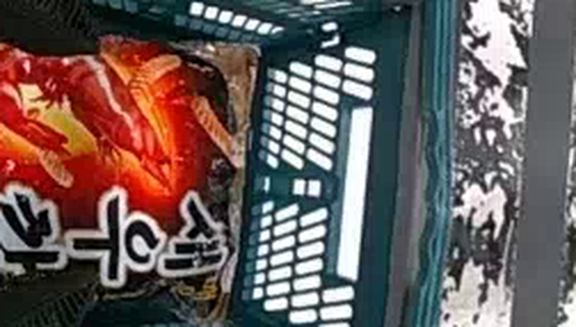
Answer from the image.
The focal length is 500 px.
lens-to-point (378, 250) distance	0.2 m
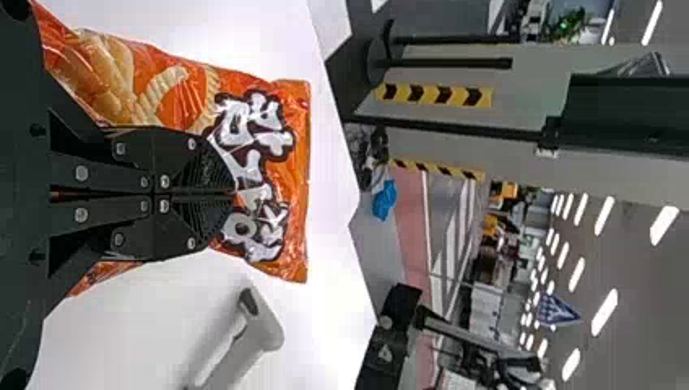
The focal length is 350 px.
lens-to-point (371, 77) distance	2.4 m
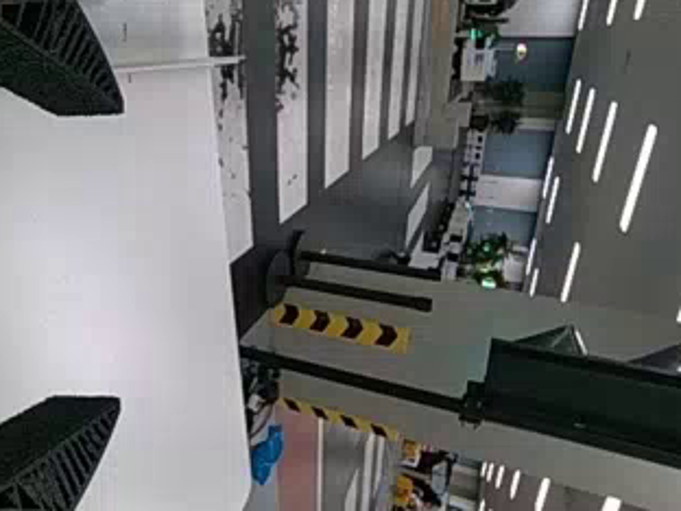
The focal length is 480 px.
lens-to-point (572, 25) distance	13.0 m
